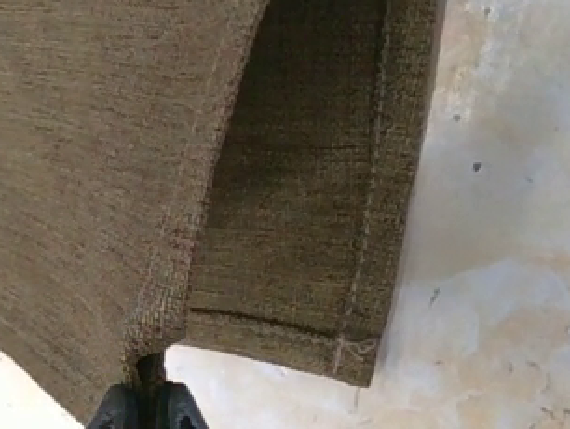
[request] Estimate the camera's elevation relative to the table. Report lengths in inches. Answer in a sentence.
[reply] It's 6.5 in up.
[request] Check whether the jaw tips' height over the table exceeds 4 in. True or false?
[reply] false
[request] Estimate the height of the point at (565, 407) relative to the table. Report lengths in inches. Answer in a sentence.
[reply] It's 0.0 in up.
